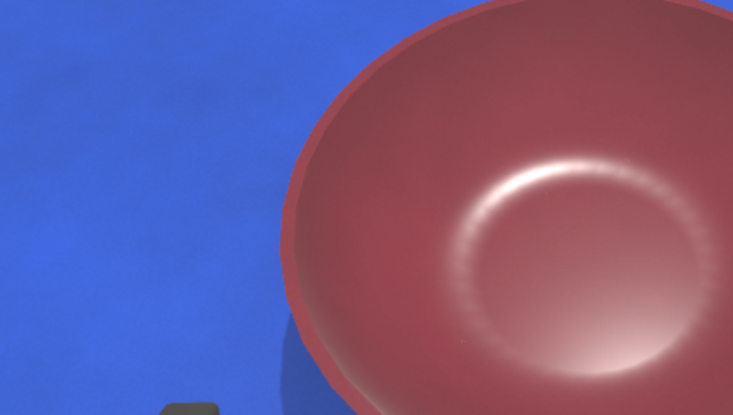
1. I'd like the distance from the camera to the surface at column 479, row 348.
Approximately 202 mm
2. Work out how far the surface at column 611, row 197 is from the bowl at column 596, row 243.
Approximately 15 mm
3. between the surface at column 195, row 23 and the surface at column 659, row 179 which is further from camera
The surface at column 195, row 23
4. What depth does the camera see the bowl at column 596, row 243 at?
Approximately 212 mm
